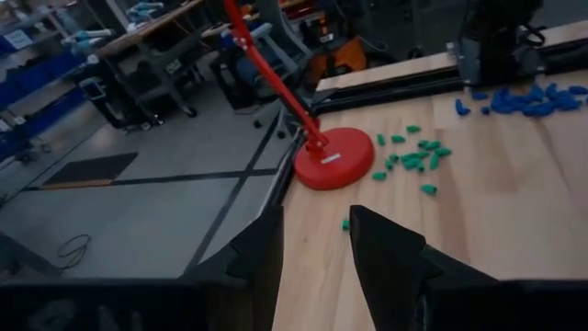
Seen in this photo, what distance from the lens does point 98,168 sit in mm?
3343

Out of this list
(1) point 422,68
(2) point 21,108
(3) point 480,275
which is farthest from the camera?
(2) point 21,108

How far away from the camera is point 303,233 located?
17.69 inches

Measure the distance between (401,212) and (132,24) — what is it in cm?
418.5

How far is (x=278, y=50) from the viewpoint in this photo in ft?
6.81

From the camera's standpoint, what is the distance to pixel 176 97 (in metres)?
3.52

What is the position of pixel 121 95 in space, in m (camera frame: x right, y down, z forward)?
(-2.104, -0.881, 3.566)

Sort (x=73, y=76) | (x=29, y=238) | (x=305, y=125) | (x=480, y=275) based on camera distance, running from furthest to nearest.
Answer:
(x=73, y=76)
(x=29, y=238)
(x=305, y=125)
(x=480, y=275)

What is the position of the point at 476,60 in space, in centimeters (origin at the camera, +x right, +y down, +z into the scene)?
(33.2, -19.9, 54.3)

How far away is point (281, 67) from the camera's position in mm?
2181

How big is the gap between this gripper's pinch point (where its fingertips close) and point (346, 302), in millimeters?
280

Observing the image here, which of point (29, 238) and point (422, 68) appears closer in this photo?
point (422, 68)

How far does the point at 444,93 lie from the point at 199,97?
3790 millimetres

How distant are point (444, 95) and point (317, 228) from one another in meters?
0.37

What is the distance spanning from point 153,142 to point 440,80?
336.8 cm

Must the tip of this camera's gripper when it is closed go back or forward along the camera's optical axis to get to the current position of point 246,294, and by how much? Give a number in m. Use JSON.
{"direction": "back", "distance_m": 0.058}

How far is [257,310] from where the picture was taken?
0.06 m

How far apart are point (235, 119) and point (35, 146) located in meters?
3.63

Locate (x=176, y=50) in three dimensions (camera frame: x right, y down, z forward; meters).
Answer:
(-1.373, -1.361, 3.411)

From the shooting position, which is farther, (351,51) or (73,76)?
(73,76)

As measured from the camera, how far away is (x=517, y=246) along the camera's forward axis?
12.75 inches

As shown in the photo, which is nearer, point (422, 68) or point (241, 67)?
point (422, 68)

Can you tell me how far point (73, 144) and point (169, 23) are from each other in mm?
2445

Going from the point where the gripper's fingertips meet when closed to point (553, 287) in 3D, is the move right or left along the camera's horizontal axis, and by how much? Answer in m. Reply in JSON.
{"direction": "right", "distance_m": 0.021}

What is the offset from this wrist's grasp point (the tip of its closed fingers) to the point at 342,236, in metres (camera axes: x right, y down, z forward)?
(0.055, 0.077, 0.310)

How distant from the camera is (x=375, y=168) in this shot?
497 mm

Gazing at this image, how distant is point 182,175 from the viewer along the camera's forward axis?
2.55 m
